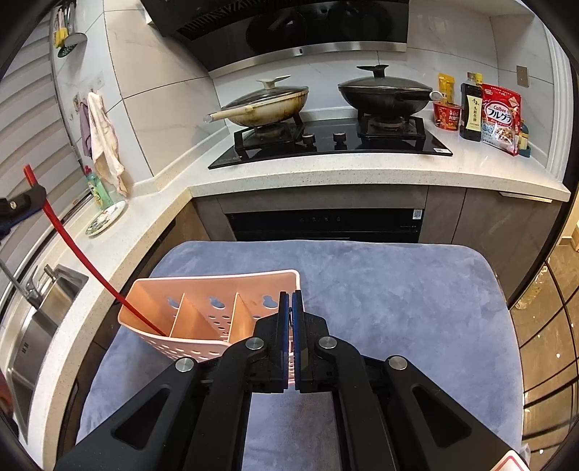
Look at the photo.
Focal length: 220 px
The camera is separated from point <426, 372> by 20.8 centimeters.
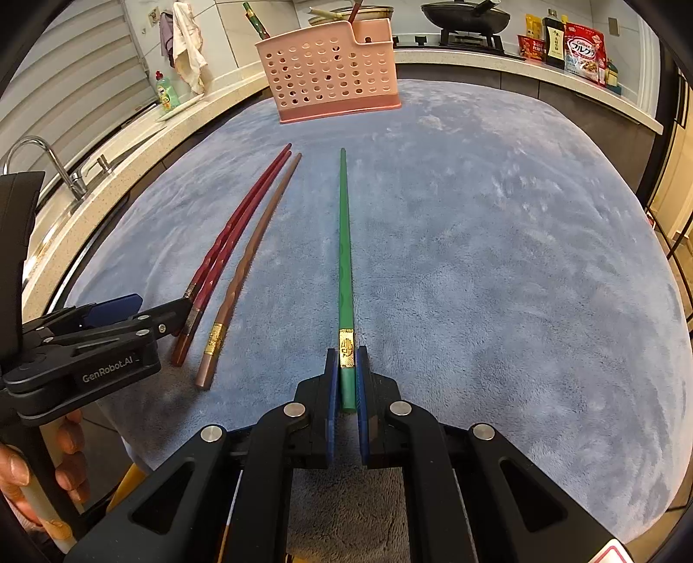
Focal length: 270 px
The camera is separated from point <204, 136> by 47.6 centimeters.
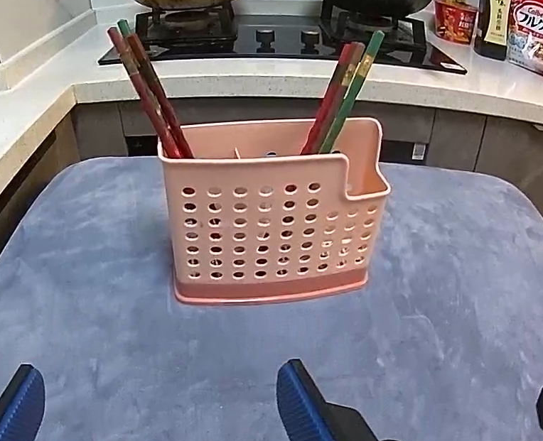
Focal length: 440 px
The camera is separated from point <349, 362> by 34.8 centimeters.
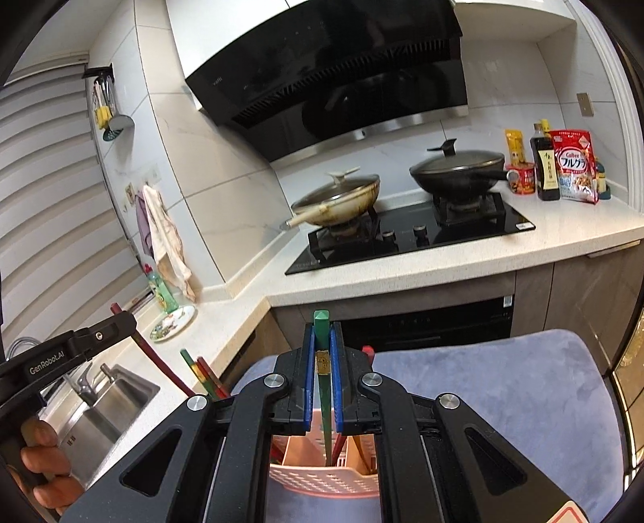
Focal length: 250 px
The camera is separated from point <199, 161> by 70.8 centimeters.
